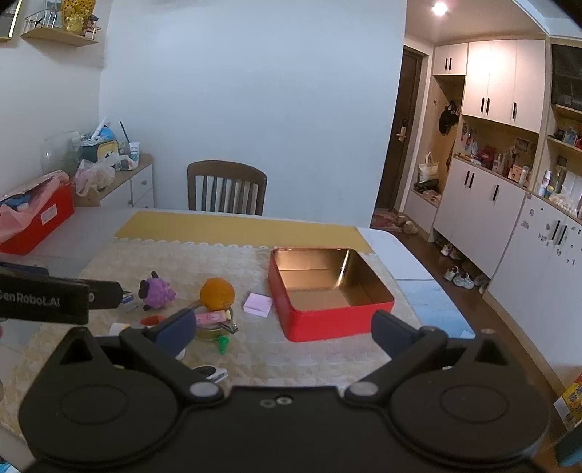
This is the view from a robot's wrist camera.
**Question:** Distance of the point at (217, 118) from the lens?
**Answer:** about 48.2 in

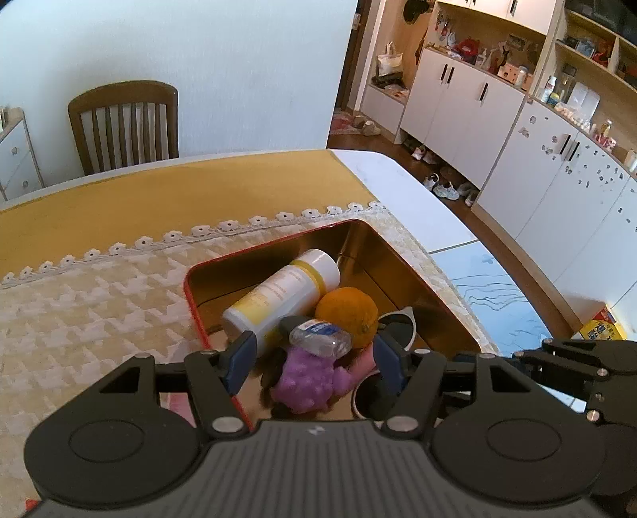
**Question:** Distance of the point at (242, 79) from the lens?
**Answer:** about 36.6 in

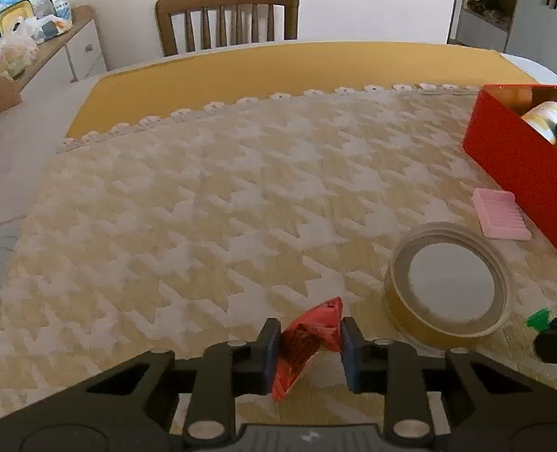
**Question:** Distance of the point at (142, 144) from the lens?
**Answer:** about 12.2 in

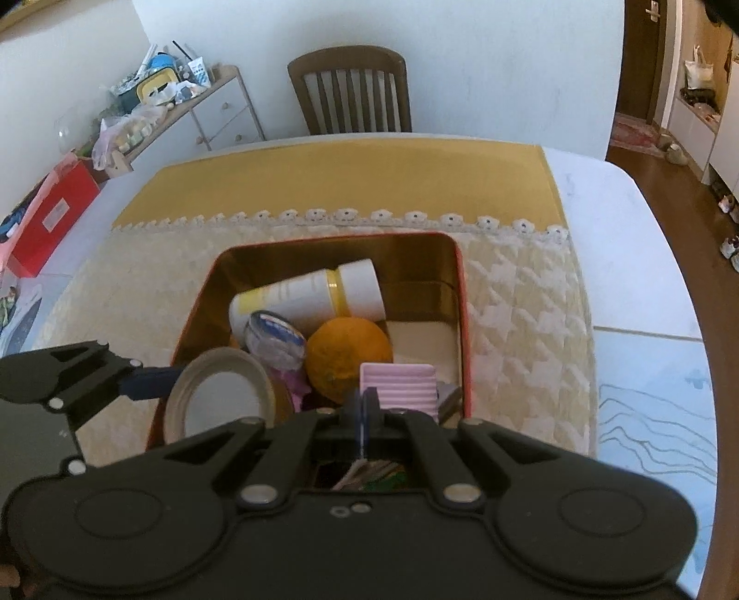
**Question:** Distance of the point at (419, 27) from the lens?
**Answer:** about 28.9 in

